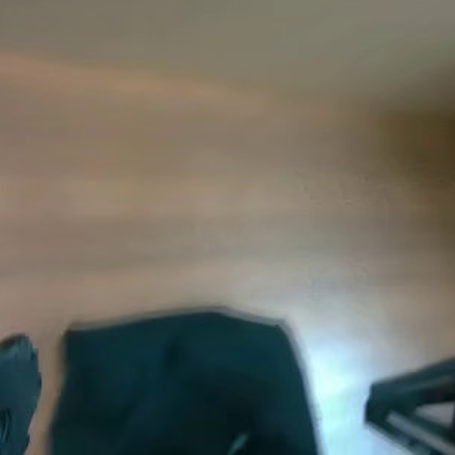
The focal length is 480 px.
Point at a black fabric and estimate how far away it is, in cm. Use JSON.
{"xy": [183, 386], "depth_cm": 40.7}
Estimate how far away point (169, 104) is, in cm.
54.8
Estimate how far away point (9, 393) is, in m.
0.085
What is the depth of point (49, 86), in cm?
48.0
